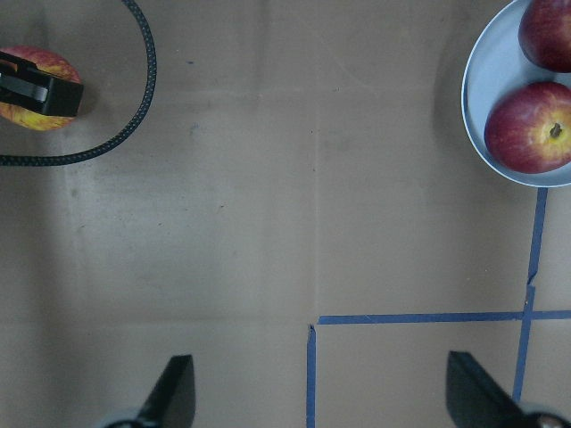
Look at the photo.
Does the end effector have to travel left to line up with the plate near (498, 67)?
nope

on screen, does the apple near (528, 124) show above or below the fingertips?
In the image, the apple near (528, 124) is above the fingertips.

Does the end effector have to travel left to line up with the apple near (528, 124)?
nope

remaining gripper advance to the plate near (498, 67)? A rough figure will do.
24 centimeters along the approach axis.

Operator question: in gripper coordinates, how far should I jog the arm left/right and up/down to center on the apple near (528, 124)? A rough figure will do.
Go 19 centimeters right and 12 centimeters up.

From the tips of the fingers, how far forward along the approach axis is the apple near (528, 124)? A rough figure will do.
Approx. 19 centimeters.

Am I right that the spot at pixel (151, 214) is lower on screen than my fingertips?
Nope.

